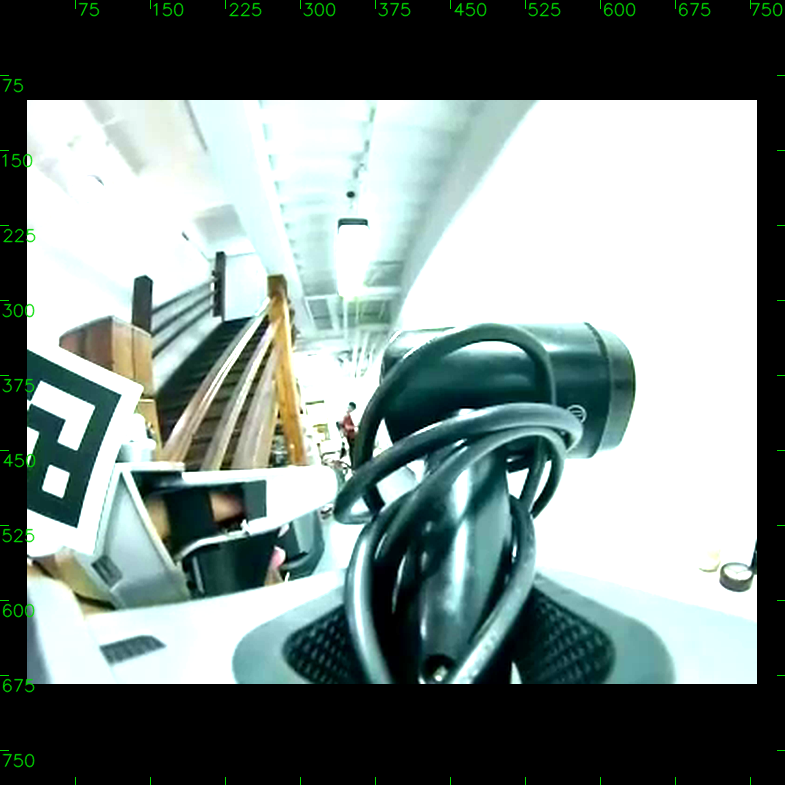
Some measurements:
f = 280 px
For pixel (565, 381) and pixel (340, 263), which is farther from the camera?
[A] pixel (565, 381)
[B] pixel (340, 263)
B
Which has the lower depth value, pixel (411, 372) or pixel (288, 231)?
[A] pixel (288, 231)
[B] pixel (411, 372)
B
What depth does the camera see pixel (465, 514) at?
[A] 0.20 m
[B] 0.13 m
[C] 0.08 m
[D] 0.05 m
C
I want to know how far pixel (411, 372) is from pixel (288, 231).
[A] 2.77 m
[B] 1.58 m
A
